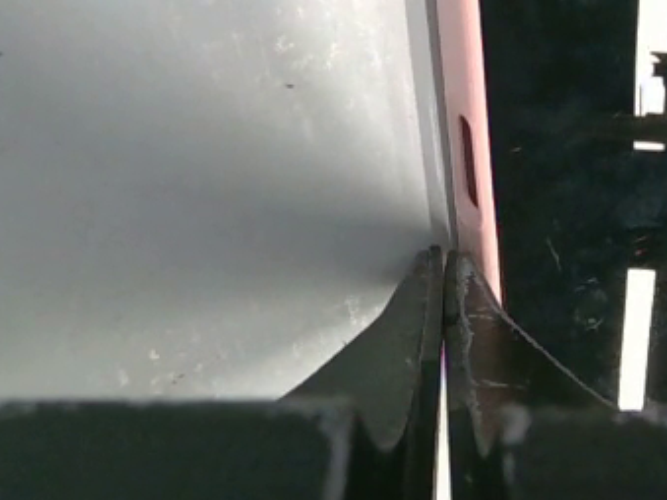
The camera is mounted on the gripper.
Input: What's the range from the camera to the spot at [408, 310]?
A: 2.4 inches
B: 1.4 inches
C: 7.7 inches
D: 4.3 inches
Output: D
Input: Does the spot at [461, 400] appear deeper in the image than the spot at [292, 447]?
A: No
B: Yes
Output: B
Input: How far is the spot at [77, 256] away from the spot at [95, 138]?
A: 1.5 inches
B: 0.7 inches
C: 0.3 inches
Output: B
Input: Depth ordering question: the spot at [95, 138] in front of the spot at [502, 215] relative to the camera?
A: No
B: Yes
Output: B
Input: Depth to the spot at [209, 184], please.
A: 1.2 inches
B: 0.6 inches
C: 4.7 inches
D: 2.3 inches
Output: C
